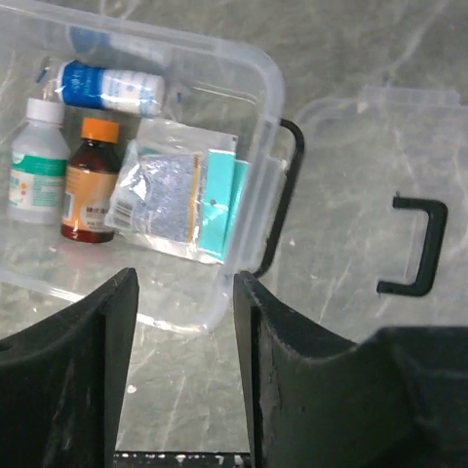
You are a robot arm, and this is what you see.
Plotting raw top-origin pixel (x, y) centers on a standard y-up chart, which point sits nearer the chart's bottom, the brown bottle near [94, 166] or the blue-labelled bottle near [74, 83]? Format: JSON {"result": "the blue-labelled bottle"}
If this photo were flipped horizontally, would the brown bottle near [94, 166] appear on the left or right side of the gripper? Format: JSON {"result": "right"}
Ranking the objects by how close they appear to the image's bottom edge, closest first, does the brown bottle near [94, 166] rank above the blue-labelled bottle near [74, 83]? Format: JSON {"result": "yes"}
